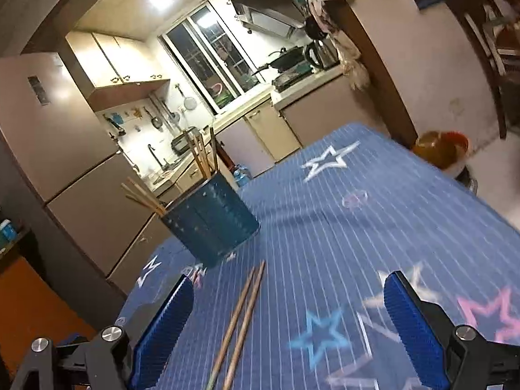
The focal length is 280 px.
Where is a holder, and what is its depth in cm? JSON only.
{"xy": [210, 227], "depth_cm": 51.3}
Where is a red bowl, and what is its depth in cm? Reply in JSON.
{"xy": [442, 147], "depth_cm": 116.5}
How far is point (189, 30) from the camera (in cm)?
298.0
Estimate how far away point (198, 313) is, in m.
0.422
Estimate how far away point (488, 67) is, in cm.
117.2
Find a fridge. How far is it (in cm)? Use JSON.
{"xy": [59, 160], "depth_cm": 82.7}
